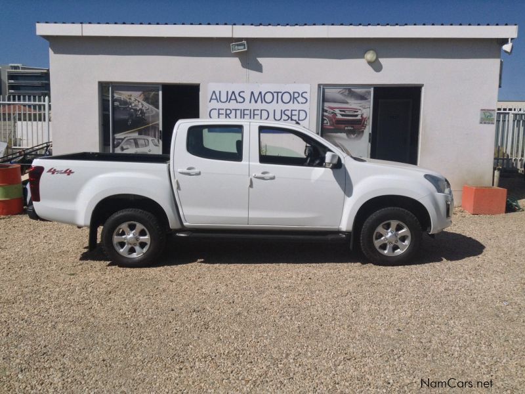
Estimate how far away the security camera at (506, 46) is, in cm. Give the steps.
Edge pixels: (509, 38), (509, 55)
Actual span ≈ 33.2 cm
Span in pixels = 55 - 38 = 17 px
Focal length ≈ 490 px
Distance from the camera = focal length · actual span / span in pixels = 490 · 33.2 / 17 = 956.9 cm
